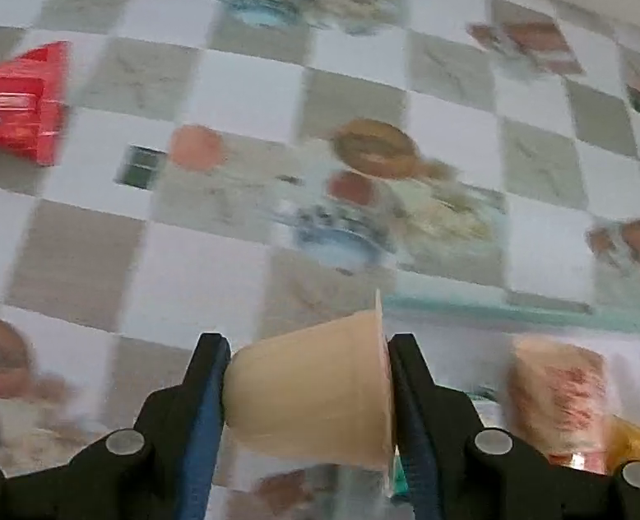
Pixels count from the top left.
From where this photo was taken, how far away is the spot at (533,286)? Tell me briefly.
27.3 centimetres from the camera.

distance camera the spot at (398,281)
Tell me briefly.
Close to 26.0 centimetres.

Can you tell me which is farther away, the spot at (62,314) or the spot at (411,170)? Answer in a sentence.
The spot at (411,170) is the farther one.

What's the depth of the spot at (290,487) in this frame? Tell me briefly.
21.6 centimetres, roughly.

